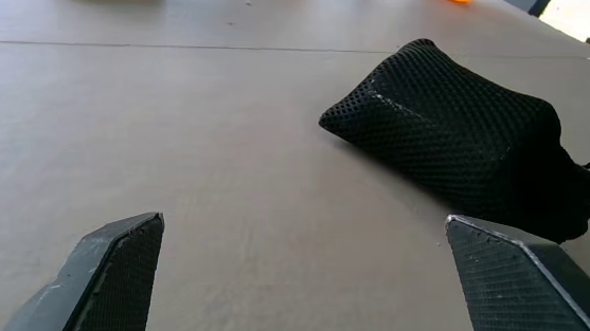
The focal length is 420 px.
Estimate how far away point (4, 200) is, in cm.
14.3
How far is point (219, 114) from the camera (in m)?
0.221
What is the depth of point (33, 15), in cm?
24.7
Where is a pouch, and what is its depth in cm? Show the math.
Location: (462, 141)
Edge pixels: (441, 198), (500, 85)
Apparent size = sqrt((500 - 441)^2 + (198 - 85)^2) = 127 px
Actual size ≈ 6.3 cm
Distance = focal length * actual size / apparent size = 420 * 6.3 / 127 = 20.8 cm
